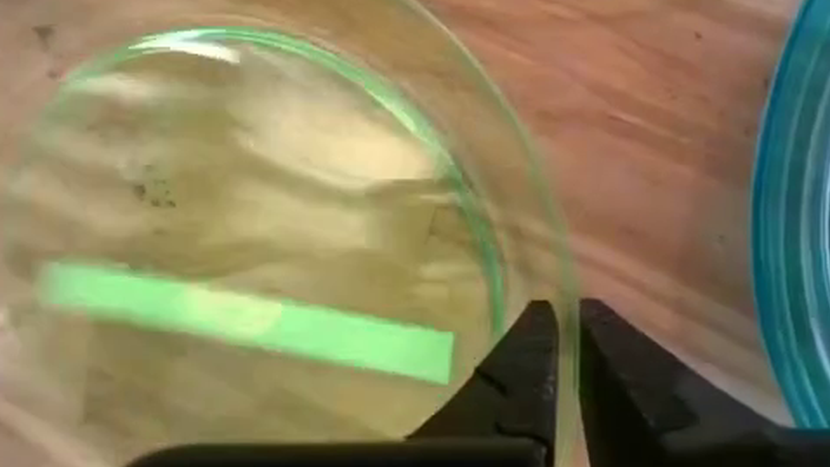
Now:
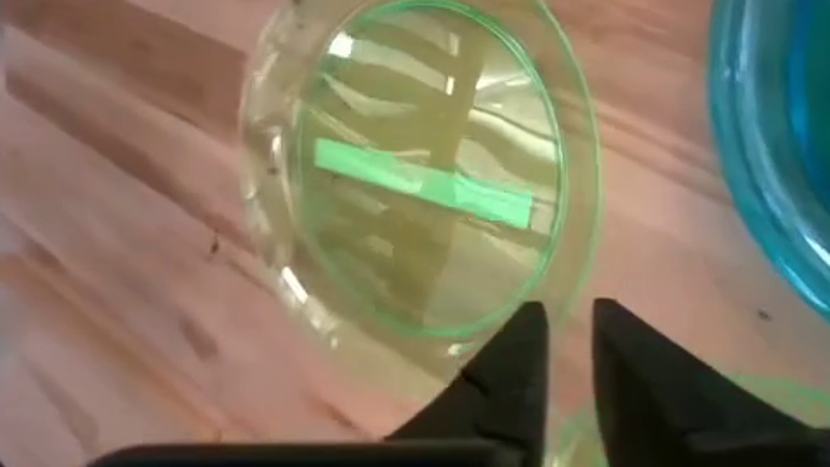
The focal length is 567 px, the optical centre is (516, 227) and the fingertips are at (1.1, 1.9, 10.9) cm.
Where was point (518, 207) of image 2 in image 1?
[433, 351]
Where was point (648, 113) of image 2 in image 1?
[633, 248]
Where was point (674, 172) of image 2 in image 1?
[674, 334]
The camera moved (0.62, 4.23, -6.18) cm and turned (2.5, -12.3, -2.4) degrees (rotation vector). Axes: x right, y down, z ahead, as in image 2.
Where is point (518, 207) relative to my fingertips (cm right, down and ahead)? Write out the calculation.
In image 1: (433, 351)
Lens distortion: small
Without the rotation = (433, 351) rotated by (-2.5, 12.3, 2.4) degrees = (549, 375)
Shift in y = 375 - 207 = 168 px
Pixels from centre = 375 - 227 = 148 px
Depth = (focal length * move down - pixels from centre * move ahead) / shift = (567 * 4.23 - 148 * (-6.18)) / 168 = (2398.41 - (-914.64)) / 168 = 3313.05 / 168 = 19.7 cm
Right of the camera = (x - centre x) * depth / focal length = (518 - 516) * 19.7 / 567 = 0.1 cm
Down from the camera = (y - centre y) * depth / focal length = (207 - 227) * 19.7 / 567 = -0.7 cm
Offset = (right, down, depth) - fingertips = (0.1, -0.7, 19.7) - (1.1, 1.9, 10.9) = (-1.0, -2.6, 8.8) cm
If I closed now, would that point be between the fingertips? no
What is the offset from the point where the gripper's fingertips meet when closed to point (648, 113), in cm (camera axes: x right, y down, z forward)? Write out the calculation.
In image 1: (633, 248)
Lens distortion: small
Without the rotation = (633, 248) rotated by (-2.5, 12.3, 2.4) degrees = (767, 283)
Shift in y = 283 - 113 = 170 px
Pixels from centre = 283 - 227 = 56 px
Depth = (focal length * move down - pixels from centre * move ahead) / shift = (567 * 4.23 - 56 * (-6.18)) / 170 = (2398.41 - (-346.08)) / 170 = 2744.49 / 170 = 16.1 cm
Right of the camera = (x - centre x) * depth / focal length = (648 - 516) * 16.1 / 567 = 3.7 cm
Down from the camera = (y - centre y) * depth / focal length = (113 - 227) * 16.1 / 567 = -3.2 cm
Offset = (right, down, depth) - fingertips = (3.7, -3.2, 16.1) - (1.1, 1.9, 10.9) = (2.6, -5.1, 5.2) cm
If I closed now, would that point be between the fingertips? no
